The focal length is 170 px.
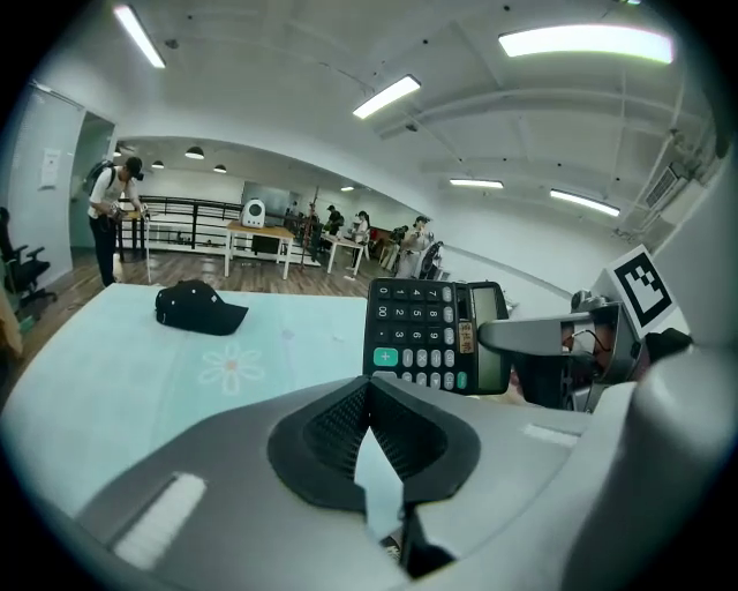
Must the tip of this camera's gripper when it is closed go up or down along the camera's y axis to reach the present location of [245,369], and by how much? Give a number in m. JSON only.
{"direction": "down", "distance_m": 0.127}

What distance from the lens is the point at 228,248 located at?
2.009 m

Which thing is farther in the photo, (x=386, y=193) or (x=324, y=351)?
(x=386, y=193)

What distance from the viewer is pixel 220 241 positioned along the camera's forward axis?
3.300m

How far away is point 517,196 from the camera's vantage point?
3135 mm

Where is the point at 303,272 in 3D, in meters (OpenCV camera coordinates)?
(-1.286, -0.391, 3.264)

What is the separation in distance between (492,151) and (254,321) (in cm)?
430.5

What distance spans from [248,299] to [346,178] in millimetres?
3769

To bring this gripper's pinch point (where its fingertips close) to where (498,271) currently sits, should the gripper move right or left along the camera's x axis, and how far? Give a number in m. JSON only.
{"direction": "right", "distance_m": 3.322}

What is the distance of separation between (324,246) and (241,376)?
540.9cm

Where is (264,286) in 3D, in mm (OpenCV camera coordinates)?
(-1506, -88, 2274)

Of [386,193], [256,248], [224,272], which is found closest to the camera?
[224,272]

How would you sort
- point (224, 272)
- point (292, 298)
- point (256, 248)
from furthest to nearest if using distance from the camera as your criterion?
point (256, 248)
point (224, 272)
point (292, 298)

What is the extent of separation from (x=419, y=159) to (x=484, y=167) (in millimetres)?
1668

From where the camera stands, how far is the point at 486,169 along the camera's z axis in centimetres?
294.4

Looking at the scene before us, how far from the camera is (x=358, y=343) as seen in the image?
572 mm

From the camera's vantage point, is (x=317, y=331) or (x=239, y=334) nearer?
(x=239, y=334)

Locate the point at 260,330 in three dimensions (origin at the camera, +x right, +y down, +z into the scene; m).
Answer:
(-0.334, 0.115, 0.474)

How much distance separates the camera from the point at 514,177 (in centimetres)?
266.1

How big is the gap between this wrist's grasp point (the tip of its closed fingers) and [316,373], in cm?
36.1

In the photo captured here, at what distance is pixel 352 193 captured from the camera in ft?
19.622

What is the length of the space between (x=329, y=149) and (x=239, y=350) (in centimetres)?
400.8

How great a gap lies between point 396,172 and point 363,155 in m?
0.979

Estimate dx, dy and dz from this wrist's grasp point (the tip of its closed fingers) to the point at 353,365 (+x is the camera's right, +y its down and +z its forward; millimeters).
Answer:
(-54, 153, 362)

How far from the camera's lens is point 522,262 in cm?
339.0

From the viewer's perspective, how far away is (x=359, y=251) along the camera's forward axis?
4090 millimetres

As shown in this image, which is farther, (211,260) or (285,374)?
(211,260)
